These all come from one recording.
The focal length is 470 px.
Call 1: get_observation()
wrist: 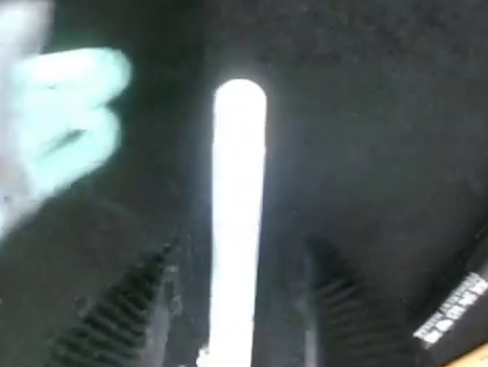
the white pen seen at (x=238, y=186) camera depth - 11.4 cm
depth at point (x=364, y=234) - 13.4 cm
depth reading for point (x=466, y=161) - 12.7 cm
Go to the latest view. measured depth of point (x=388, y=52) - 11.6 cm
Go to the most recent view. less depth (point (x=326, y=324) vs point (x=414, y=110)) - point (x=326, y=324)
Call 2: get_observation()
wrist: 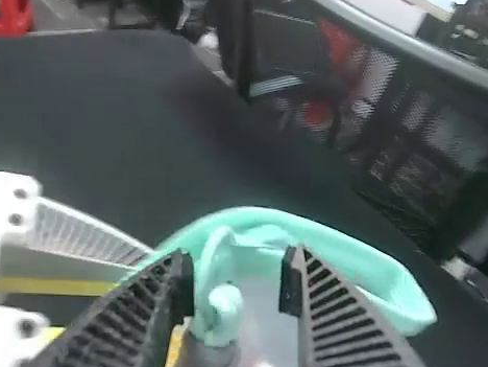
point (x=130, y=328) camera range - 9.6 cm
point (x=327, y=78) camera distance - 71.9 cm
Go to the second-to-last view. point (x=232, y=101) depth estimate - 11.1 cm
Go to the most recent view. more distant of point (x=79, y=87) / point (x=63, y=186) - point (x=79, y=87)
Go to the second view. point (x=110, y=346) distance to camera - 9.0 cm
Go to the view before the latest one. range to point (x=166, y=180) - 12.8 cm
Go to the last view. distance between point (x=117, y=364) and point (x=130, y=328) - 1.0 cm
